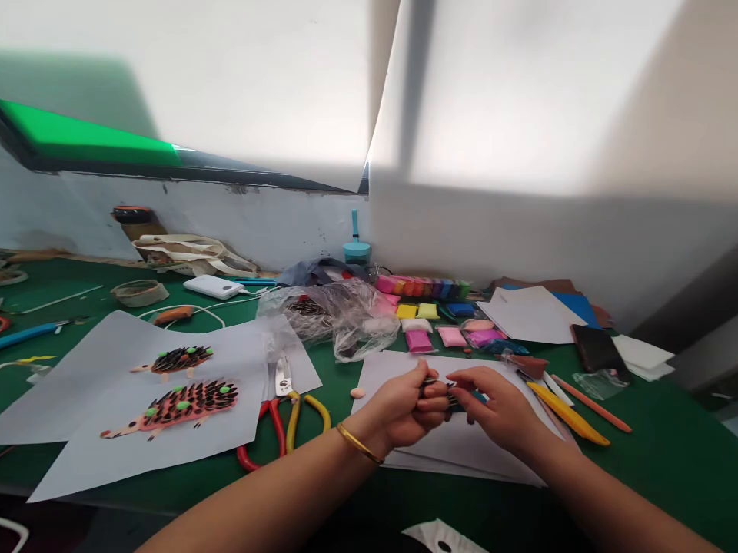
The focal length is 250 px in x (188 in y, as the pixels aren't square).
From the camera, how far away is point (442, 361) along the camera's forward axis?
459mm

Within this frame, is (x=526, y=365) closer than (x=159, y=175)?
Yes

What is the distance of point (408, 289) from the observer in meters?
0.65

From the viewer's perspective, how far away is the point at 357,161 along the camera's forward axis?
563mm

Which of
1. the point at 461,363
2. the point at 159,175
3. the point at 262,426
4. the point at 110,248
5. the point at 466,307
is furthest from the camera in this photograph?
the point at 110,248

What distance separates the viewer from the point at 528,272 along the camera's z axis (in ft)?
2.16

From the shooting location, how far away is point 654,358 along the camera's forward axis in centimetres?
43.4

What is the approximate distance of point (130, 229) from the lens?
747 mm

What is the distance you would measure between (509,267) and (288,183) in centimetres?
65.4

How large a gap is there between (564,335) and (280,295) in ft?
2.05

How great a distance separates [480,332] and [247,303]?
586 millimetres

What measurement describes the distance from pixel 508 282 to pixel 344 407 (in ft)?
1.94

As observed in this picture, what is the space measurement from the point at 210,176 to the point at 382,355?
0.70 metres

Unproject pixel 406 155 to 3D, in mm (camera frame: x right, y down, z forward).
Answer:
(86, -350, 539)

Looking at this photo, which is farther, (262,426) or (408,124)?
(408,124)

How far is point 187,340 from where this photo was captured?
0.48m

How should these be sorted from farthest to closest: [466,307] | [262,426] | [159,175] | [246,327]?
1. [159,175]
2. [466,307]
3. [246,327]
4. [262,426]

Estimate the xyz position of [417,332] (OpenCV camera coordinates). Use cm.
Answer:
(10.7, 16.2, 51.7)

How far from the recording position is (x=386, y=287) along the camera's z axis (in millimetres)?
646

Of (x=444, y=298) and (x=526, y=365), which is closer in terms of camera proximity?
(x=526, y=365)

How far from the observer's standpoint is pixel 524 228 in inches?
22.92

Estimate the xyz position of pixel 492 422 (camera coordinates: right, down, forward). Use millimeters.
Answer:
(140, 219, 258)

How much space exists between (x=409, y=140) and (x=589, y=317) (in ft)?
2.35
